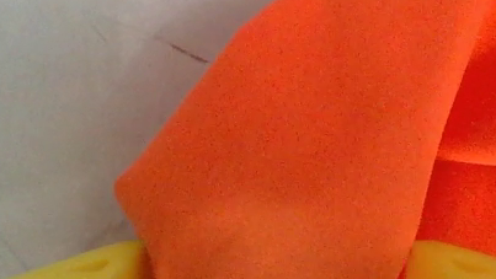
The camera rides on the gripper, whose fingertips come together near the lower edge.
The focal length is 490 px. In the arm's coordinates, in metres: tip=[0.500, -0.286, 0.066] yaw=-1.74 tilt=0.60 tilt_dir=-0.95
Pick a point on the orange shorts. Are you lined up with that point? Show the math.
Orange shorts: pixel (309, 157)
Going straight down, the gripper lands at: (281, 266)
Error right in the picture ≈ 0.000 m
Error up in the picture ≈ 0.023 m
Picture right, in the arm's axes = (cos(yaw), sin(yaw)) = (cos(-1.74), sin(-1.74)) = (-0.168, -0.986)
Picture up, in the arm's axes = (-sin(yaw), cos(yaw)) = (0.986, -0.168)
Move = error right × picture right + error up × picture up = 0.000 × (-0.168, -0.986) + 0.023 × (0.986, -0.168) = (0.023, -0.004) m
Goal = tip + move = (0.500, -0.286) + (0.023, -0.004) = (0.523, -0.290) m
Length of the move = √(0.023² + (-0.004)²) = 0.023 m
Lined up (within 0.02 m)? 0.023 ≥ 0.02, so no
